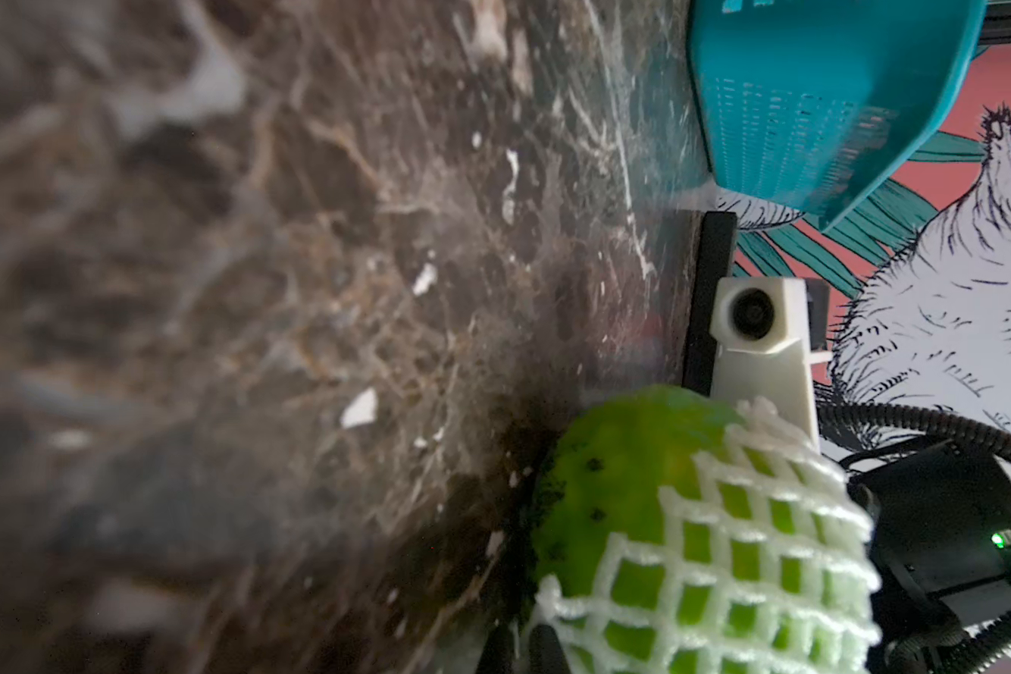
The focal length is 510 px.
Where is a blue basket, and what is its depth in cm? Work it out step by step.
Location: (827, 74)
Edge pixels: (694, 74), (963, 74)
Size in the image = 963 - 694 = 269 px
Real size ≈ 11.1 cm
Depth = focal length · real size / size in the image = 510 · 11.1 / 269 = 21.0 cm
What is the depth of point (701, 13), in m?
0.243
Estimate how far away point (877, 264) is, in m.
0.633
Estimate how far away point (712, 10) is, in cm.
23.9
